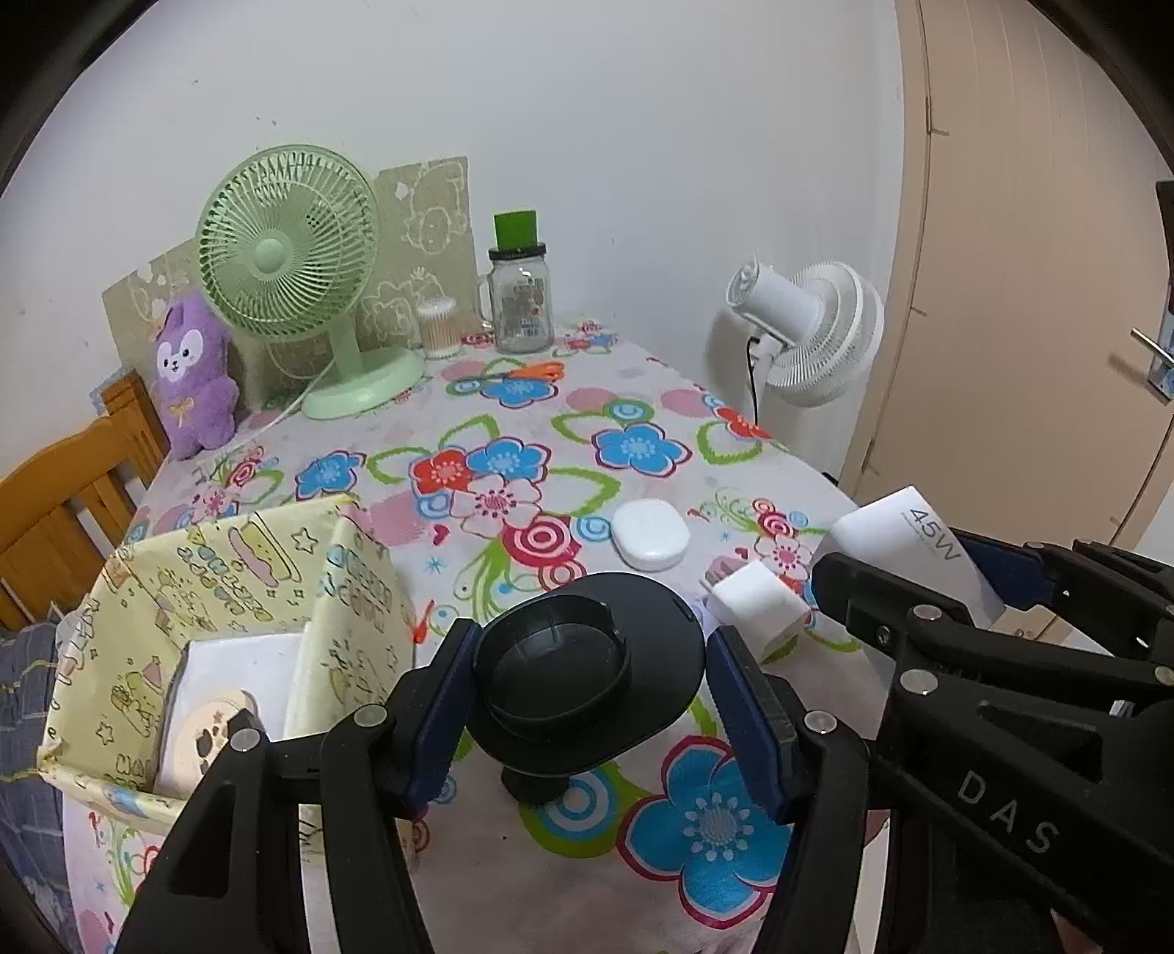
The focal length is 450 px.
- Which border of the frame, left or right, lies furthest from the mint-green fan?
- Right
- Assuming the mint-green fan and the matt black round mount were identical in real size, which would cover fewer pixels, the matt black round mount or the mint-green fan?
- The mint-green fan
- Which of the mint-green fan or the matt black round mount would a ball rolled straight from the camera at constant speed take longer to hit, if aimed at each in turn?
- The mint-green fan
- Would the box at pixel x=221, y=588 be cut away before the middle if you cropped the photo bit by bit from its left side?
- Yes
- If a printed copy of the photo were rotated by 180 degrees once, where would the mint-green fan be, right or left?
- Right
